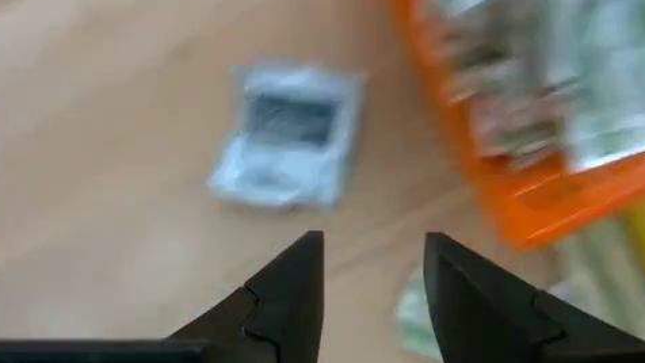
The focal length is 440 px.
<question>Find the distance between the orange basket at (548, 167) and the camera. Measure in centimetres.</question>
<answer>The orange basket at (548, 167) sits 14.6 cm from the camera.</answer>
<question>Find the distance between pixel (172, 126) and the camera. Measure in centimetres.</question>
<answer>Pixel (172, 126) sits 18.0 cm from the camera.</answer>
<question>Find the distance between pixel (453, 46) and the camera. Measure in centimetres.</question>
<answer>Pixel (453, 46) sits 14.1 cm from the camera.</answer>
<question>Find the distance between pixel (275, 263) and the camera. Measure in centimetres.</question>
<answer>Pixel (275, 263) sits 8.6 cm from the camera.</answer>
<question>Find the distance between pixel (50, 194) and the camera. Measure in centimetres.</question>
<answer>Pixel (50, 194) sits 18.7 cm from the camera.</answer>
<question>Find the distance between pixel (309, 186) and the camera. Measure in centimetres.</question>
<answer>Pixel (309, 186) sits 17.8 cm from the camera.</answer>
